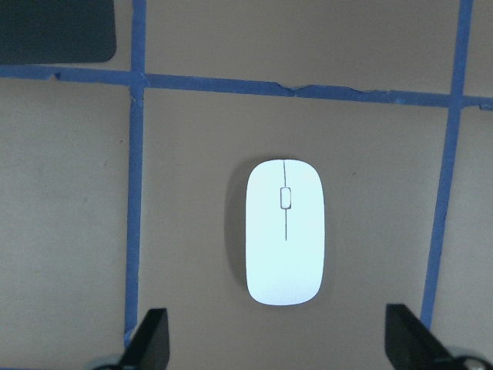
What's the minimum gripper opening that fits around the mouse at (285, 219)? About 5.5 cm
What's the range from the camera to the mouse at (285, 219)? About 24.7 cm
